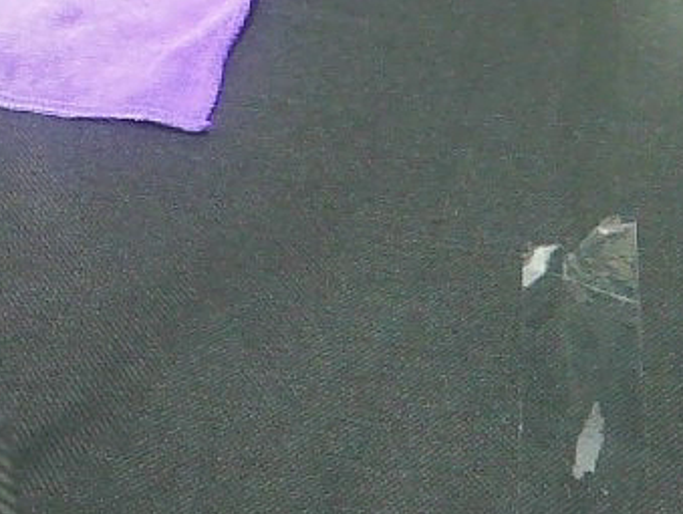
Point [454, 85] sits forty-two centimetres from the camera.
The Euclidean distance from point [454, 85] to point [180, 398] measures seventeen centimetres.
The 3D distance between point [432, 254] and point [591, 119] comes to nine centimetres.
